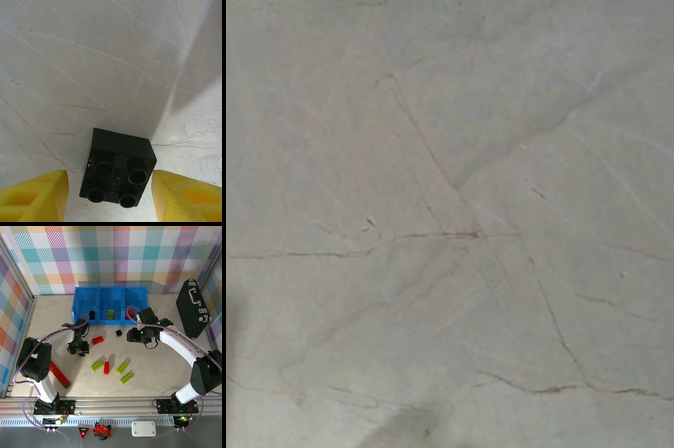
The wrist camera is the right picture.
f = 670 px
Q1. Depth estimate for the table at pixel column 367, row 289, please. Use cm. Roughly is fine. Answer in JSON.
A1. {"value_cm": 23}

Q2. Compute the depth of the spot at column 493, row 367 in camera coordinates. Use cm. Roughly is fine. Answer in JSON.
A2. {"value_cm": 22}

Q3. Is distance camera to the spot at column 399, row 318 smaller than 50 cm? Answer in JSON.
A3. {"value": true}

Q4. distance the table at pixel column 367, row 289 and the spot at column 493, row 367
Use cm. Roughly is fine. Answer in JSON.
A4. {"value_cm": 5}

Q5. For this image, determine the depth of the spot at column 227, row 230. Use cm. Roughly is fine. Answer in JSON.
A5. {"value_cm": 24}

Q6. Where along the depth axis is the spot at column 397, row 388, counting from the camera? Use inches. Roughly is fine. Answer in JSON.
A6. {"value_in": 9}

